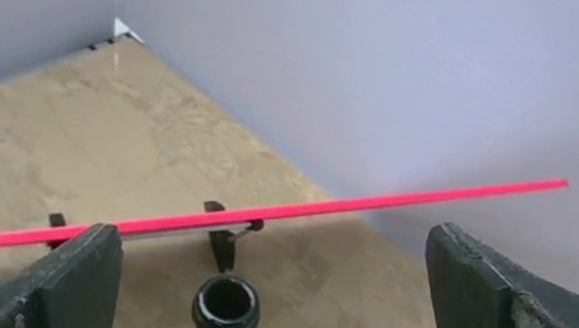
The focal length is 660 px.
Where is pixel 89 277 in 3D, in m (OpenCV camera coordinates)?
(-0.038, 0.022, 0.124)

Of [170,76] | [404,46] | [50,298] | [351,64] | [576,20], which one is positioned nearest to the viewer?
[50,298]

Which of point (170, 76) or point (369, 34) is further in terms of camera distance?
point (170, 76)

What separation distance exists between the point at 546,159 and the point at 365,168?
0.661ft

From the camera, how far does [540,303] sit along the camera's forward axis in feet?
0.317

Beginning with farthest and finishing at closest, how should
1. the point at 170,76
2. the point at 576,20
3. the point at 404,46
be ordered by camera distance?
the point at 170,76 > the point at 404,46 > the point at 576,20

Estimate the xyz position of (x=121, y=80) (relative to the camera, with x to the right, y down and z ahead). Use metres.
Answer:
(-0.211, -0.104, 0.822)

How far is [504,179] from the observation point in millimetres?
584

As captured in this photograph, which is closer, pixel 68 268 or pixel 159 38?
pixel 68 268

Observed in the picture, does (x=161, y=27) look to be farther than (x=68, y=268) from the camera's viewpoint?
Yes

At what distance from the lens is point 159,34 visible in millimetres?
860

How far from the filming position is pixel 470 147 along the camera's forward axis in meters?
0.593

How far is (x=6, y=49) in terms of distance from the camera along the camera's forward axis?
2.673ft

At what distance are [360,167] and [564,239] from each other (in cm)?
21.9

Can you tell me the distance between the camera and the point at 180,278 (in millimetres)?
622

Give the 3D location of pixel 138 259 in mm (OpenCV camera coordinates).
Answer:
(-146, 92, 630)

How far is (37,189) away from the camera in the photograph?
26.33 inches

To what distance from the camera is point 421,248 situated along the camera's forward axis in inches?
27.08

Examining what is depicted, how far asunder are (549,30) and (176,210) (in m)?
0.394

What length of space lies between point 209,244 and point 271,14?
0.251 metres

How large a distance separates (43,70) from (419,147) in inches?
18.76

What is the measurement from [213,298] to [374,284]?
411 millimetres

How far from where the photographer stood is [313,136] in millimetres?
734
